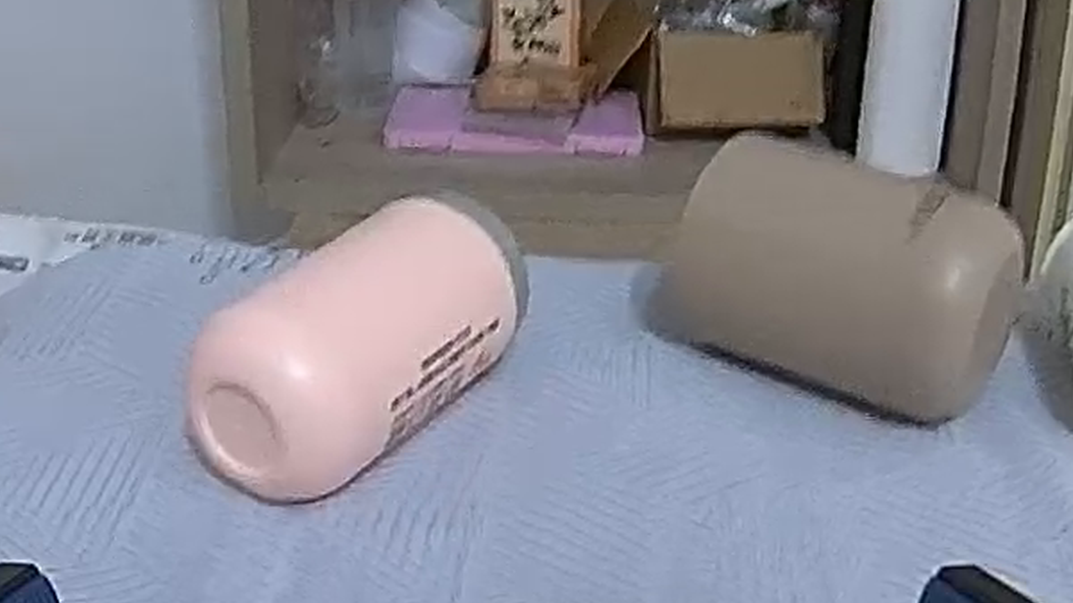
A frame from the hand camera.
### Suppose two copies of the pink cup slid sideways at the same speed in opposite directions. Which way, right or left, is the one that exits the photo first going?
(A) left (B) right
A

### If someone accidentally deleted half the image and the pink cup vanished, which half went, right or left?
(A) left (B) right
A

